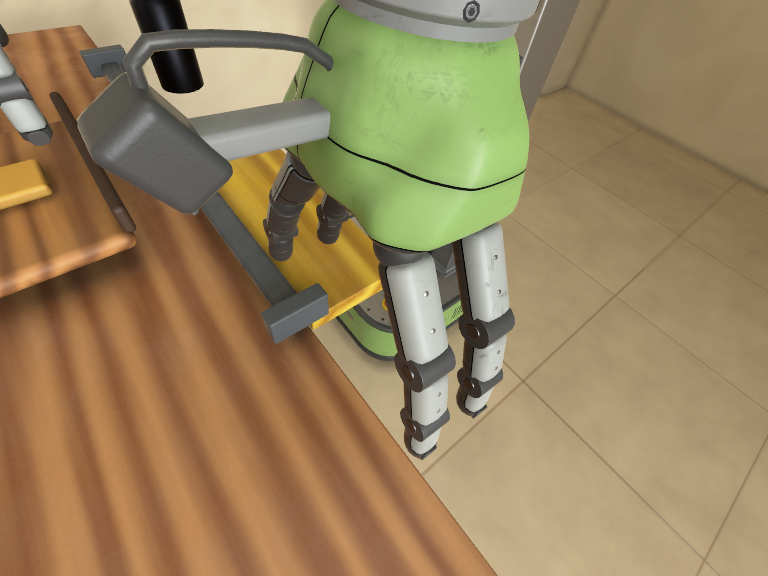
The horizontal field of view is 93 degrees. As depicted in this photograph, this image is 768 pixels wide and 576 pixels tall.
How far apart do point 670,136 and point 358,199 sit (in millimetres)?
2871

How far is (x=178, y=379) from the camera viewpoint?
0.289 metres

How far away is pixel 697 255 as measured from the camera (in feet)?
5.358

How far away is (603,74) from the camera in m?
2.328

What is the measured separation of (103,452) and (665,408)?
4.825 feet

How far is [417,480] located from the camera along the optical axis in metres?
0.262

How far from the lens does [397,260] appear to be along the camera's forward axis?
0.119 metres

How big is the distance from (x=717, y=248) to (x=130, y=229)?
222.6 centimetres

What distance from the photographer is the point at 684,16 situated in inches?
75.70

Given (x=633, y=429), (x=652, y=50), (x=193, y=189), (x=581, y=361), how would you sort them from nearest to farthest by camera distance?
(x=193, y=189) < (x=633, y=429) < (x=581, y=361) < (x=652, y=50)

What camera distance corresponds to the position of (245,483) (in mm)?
251

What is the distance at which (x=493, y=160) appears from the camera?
9.7 centimetres

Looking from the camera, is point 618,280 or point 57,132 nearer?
point 57,132

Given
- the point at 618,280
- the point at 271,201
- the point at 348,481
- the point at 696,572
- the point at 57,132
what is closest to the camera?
the point at 271,201

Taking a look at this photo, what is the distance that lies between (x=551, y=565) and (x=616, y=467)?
34.5 centimetres

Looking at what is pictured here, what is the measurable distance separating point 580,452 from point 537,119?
1951 millimetres

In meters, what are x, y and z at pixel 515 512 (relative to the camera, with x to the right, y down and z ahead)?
(0.348, 0.595, 0.962)

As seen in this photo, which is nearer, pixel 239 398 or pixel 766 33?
pixel 239 398

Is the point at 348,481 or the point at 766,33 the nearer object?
the point at 348,481

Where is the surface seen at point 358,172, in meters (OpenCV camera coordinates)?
(-0.007, -0.034, 0.106)

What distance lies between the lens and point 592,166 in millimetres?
1982

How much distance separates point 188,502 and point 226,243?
211mm

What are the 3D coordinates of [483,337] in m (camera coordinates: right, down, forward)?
(0.042, 0.021, 0.154)
